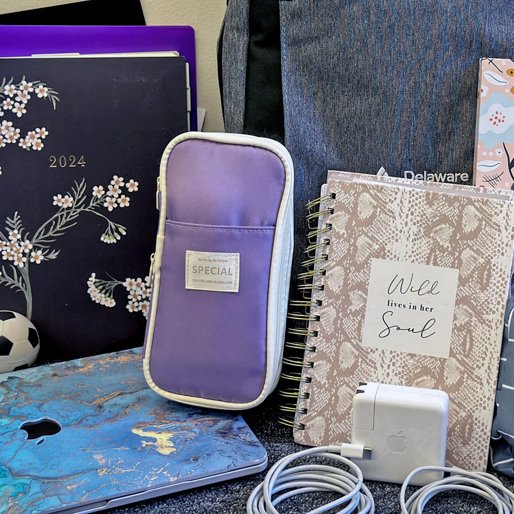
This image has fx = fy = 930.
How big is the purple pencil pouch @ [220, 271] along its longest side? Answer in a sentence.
Measured along its longest side, the purple pencil pouch @ [220, 271] is about 207 millimetres.
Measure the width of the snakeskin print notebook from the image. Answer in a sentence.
Width-wise, the snakeskin print notebook comes in at 153 millimetres.
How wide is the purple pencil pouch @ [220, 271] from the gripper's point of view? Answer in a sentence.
The width across the purple pencil pouch @ [220, 271] works out to 103 millimetres.
